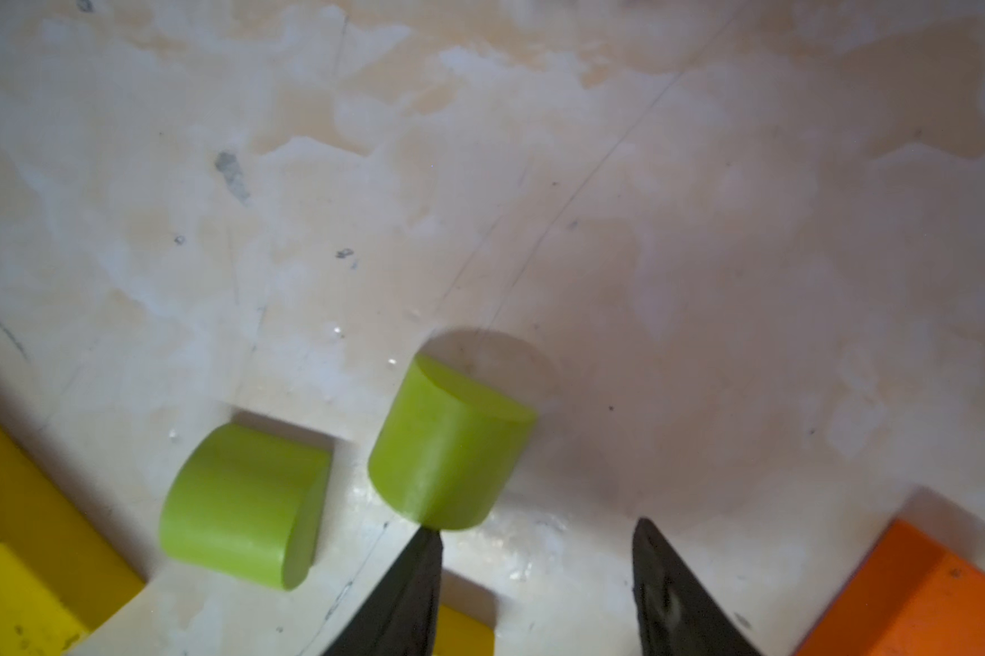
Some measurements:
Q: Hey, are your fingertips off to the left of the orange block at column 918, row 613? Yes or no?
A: Yes.
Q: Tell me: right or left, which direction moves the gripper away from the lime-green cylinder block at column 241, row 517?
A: Right.
